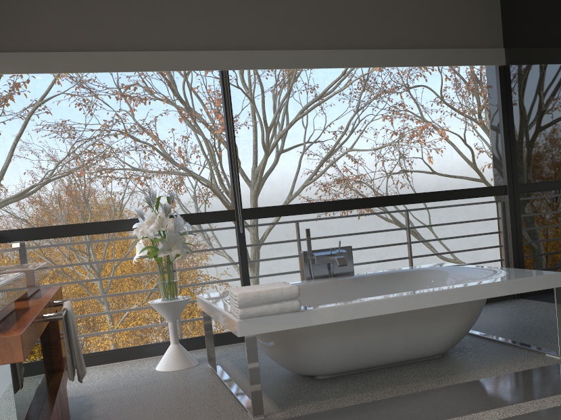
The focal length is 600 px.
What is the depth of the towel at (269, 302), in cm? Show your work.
Opposite edges: (229, 304), (299, 294)
Real span ≈ 36.4 cm
Span in pixels = √((299 − 229)² + (304 − 294)²) = 71 px
Distance from the camera = focal length × real span ÷ span in pixels = 600 × 36.4 ÷ 71 = 307.6 cm
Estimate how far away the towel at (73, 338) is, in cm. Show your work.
Opposite edges: (68, 300), (79, 382)
Real span ≈ 38.1 cm
Span in pixels = √((79 − 68)² + (382 − 300)²) = 83 px
Distance from the camera = focal length × real span ÷ span in pixels = 600 × 38.1 ÷ 83 = 275.4 cm
